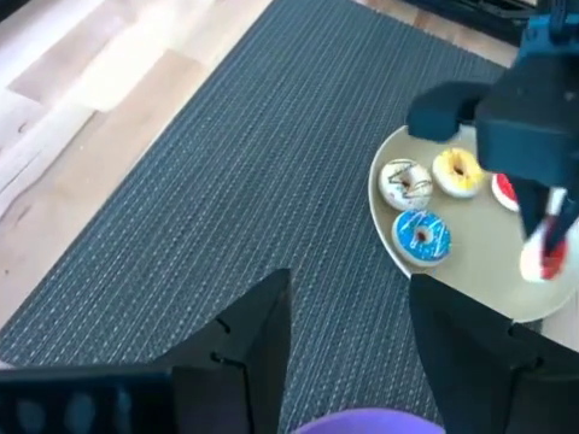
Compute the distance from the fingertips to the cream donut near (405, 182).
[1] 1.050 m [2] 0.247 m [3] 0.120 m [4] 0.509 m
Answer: [2] 0.247 m
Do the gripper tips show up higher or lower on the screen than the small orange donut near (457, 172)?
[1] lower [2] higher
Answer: [1] lower
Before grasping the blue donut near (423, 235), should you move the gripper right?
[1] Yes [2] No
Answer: [1] Yes
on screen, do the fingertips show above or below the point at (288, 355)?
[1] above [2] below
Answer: [1] above
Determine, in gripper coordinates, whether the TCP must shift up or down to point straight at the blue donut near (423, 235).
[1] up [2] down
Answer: [2] down
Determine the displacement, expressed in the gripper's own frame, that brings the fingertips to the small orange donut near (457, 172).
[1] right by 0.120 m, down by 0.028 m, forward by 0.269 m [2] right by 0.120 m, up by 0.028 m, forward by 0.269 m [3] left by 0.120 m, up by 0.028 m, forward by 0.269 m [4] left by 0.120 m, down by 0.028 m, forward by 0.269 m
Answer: [1] right by 0.120 m, down by 0.028 m, forward by 0.269 m
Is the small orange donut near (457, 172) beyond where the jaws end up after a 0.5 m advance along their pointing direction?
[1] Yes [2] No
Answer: [2] No
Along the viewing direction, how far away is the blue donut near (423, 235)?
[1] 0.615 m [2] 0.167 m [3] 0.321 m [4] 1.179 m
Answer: [3] 0.321 m
